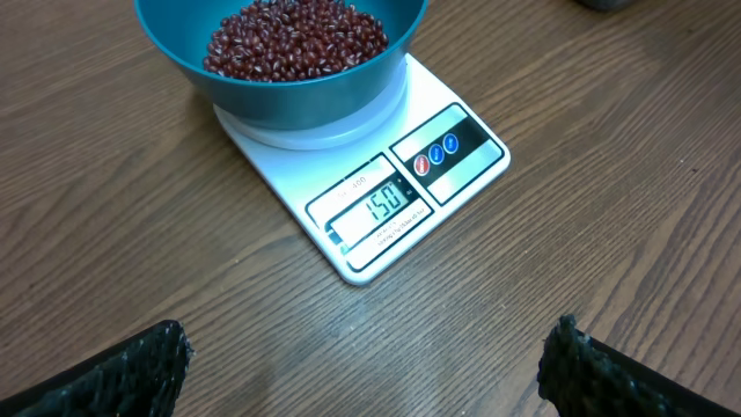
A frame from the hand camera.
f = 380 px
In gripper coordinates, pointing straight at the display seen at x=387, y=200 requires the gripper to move down.
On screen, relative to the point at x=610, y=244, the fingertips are lower.
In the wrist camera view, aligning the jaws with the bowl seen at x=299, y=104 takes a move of 4 cm left and 3 cm up.
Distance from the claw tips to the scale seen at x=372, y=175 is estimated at 17 cm.
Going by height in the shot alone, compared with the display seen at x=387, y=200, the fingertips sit lower.
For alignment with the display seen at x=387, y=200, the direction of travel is right.
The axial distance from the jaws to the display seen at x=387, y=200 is 16 cm.
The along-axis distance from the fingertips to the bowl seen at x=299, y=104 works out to 13 cm.
